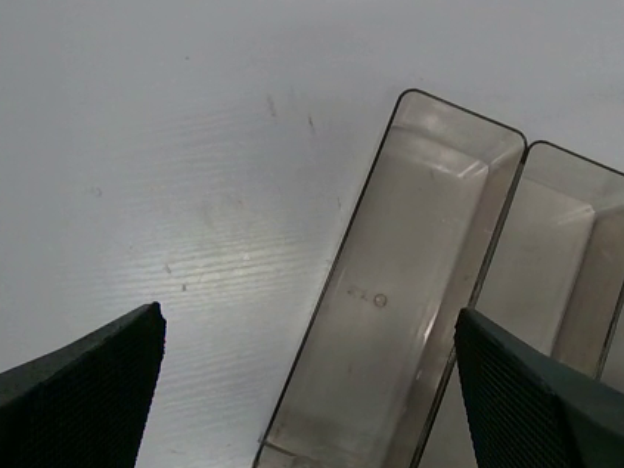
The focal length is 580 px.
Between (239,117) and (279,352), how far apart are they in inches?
5.94

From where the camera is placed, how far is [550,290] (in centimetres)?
36.8

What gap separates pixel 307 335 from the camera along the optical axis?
358mm

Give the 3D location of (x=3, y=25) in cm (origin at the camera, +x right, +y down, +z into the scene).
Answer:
(-19.7, -13.3, 37.5)

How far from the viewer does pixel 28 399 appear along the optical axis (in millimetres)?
87

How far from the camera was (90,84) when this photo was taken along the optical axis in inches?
14.67

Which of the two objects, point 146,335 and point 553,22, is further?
point 553,22

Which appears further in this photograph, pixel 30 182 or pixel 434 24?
pixel 434 24

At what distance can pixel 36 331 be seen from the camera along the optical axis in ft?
1.156

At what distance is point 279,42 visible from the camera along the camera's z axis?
0.381 m

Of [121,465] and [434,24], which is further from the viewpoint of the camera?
[434,24]

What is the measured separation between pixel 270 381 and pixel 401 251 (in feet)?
0.378

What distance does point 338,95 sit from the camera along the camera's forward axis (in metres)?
0.378

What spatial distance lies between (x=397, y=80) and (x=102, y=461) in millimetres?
321

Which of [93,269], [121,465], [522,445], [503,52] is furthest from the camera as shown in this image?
[503,52]

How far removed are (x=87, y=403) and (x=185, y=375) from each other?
256mm

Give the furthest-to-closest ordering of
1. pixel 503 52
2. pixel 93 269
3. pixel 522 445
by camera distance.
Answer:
1. pixel 503 52
2. pixel 93 269
3. pixel 522 445

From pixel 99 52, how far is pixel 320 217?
6.98 inches

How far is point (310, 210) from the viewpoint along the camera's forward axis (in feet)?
1.209

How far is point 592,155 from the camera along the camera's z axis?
1.253 ft

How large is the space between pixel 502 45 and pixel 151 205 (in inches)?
10.05

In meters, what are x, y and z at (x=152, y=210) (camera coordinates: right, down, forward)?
(-0.099, -0.015, 0.364)

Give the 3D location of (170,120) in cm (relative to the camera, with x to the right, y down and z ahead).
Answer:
(-9.0, -7.2, 37.2)
